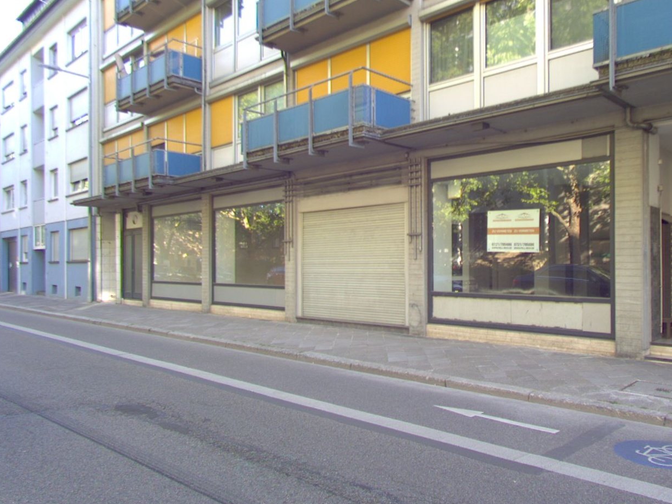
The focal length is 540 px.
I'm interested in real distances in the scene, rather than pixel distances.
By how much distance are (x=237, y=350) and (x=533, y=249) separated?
5761mm

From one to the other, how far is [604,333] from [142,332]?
10.5 metres

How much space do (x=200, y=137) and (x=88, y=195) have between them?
28.2 ft

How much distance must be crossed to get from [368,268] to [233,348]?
10.2 ft

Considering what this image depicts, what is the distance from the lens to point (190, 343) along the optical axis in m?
11.9

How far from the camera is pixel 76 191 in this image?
1000 inches

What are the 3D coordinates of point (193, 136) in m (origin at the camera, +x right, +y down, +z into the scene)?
(-4.24, -3.38, 17.11)

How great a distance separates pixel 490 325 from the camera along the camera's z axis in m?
9.24

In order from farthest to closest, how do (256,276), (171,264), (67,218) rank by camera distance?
1. (67,218)
2. (256,276)
3. (171,264)

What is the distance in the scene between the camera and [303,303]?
43.0ft

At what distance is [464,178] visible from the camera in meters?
9.79

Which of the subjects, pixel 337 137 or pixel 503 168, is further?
pixel 337 137

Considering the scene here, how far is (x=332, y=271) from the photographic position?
12.4m

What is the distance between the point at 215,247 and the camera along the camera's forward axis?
16.4 metres

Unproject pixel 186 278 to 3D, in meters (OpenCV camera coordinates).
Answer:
(-5.23, 0.91, 20.11)

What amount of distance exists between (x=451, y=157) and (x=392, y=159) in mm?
1414

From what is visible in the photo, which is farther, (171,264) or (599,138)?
(171,264)

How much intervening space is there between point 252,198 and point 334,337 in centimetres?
534

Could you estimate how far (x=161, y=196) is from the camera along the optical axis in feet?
58.6

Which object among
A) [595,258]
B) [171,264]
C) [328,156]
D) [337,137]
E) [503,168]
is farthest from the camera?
[171,264]

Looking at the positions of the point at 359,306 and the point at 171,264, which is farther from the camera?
the point at 171,264

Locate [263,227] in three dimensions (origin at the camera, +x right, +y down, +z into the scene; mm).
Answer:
(-2849, -938, 22323)

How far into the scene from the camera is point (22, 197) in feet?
101
